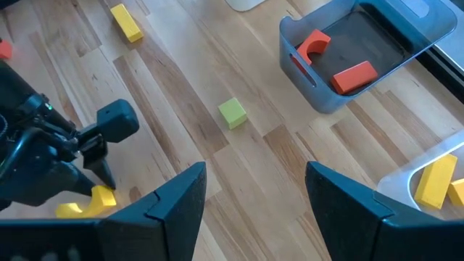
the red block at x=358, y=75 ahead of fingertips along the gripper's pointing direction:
256 mm.
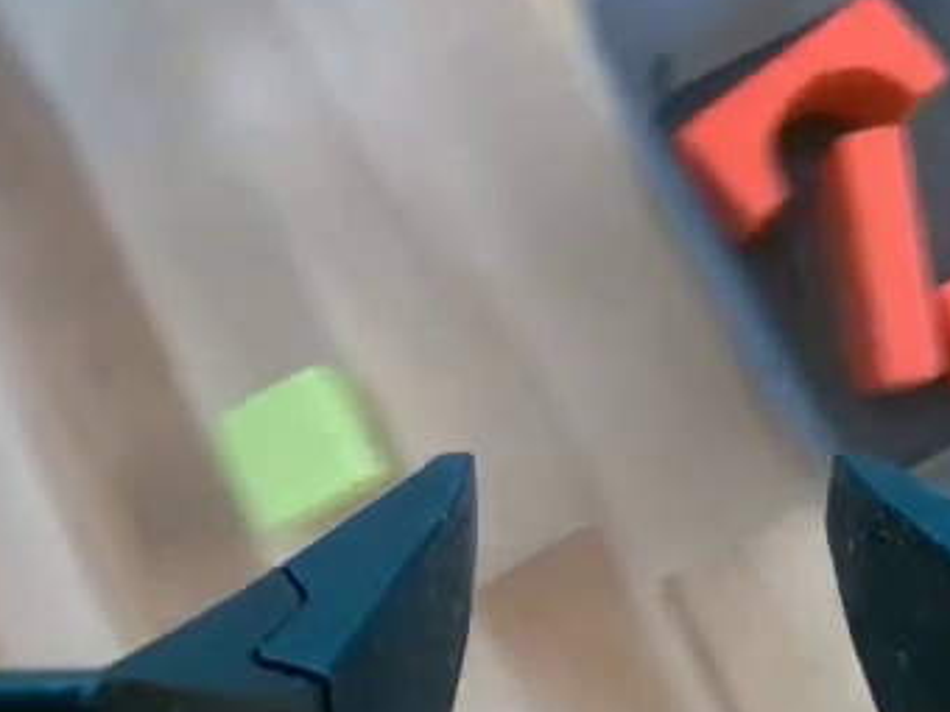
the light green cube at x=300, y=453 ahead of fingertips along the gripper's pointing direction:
94 mm.
